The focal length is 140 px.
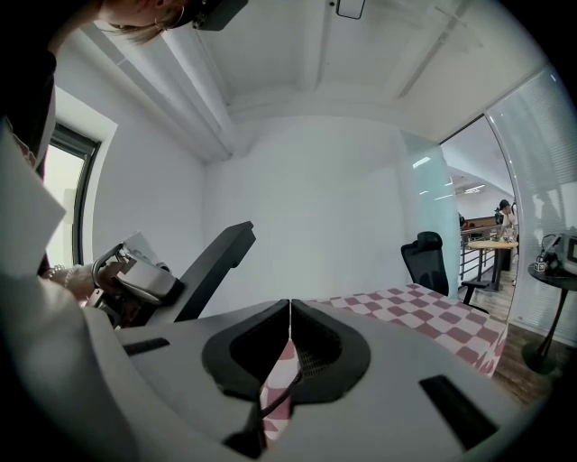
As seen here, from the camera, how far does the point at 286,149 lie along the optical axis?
1.34 metres

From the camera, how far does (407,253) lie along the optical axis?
933 mm

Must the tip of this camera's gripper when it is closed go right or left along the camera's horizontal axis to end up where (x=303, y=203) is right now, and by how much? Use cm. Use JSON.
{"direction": "right", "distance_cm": 13.2}

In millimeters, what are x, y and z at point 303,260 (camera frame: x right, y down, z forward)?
(123, 274, 1289)

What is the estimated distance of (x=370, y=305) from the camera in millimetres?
554

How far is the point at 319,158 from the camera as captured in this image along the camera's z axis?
4.303 ft

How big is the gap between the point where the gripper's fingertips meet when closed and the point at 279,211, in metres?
1.24

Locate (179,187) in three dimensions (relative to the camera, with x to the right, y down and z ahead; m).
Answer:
(-1.012, -0.407, 1.016)

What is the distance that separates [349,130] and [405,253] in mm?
1428

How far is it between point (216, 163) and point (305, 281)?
1.62 meters

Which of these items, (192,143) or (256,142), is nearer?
(192,143)

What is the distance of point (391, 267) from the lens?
48.49 inches

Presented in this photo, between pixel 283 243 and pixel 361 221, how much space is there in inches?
31.44

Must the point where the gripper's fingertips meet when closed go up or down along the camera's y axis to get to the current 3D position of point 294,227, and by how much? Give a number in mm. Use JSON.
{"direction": "up", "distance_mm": 90}

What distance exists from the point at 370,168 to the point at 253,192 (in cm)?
127.7

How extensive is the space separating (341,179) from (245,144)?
112.8 cm

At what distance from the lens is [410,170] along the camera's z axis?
4.039 ft

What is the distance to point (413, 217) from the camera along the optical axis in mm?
1227

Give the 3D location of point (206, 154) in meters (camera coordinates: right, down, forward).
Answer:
(-0.879, -0.811, 1.195)

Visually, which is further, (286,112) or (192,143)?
(286,112)

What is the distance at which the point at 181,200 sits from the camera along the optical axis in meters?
1.05

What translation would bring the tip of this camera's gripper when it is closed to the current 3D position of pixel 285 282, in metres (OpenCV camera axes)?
(-0.044, 0.448, 1.184)

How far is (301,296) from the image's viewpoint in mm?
1276

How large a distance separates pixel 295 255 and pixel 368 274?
0.77 m
